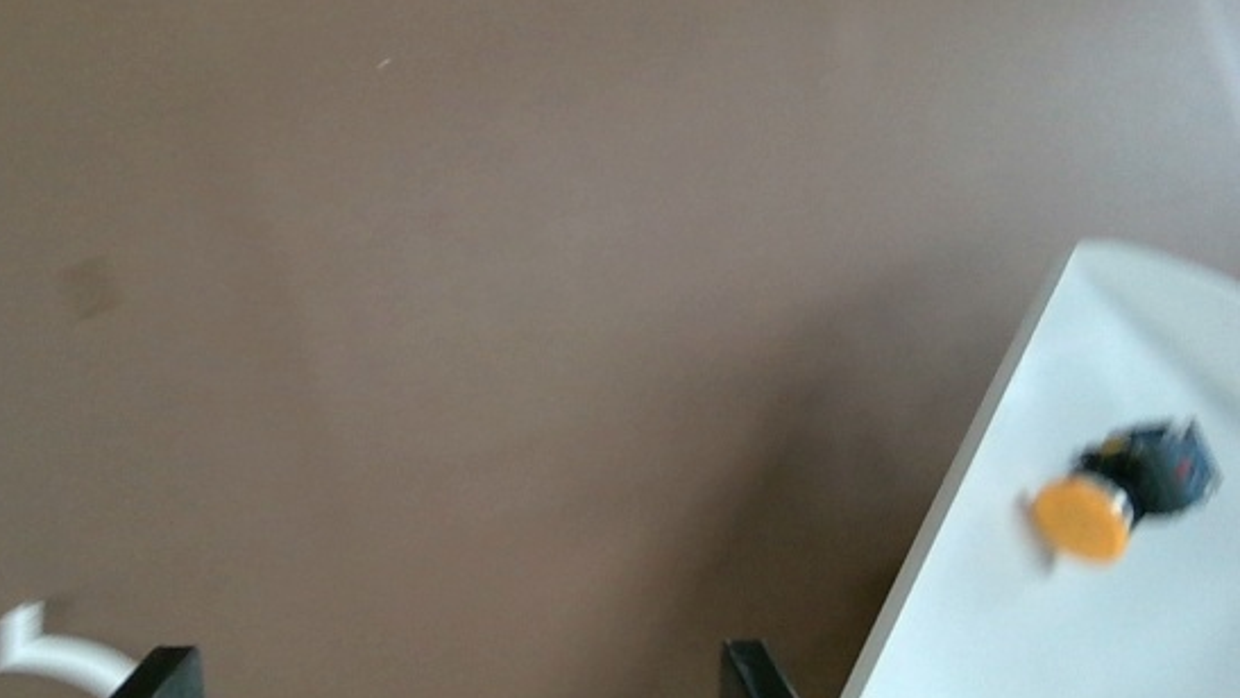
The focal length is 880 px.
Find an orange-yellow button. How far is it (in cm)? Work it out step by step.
Pixel: (1082, 513)
Opposite edges: (1070, 553), (1095, 478)
Apparent size = √((1095 − 1070)² + (553 − 478)²) = 79 px
True size ≈ 4.2 cm
Distance = focal length × true size / apparent size = 880 × 4.2 / 79 = 46.8 cm
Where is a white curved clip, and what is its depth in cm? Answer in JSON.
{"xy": [78, 662], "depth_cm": 44.0}
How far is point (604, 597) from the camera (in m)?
0.540
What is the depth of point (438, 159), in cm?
54.1
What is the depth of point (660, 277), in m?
0.580
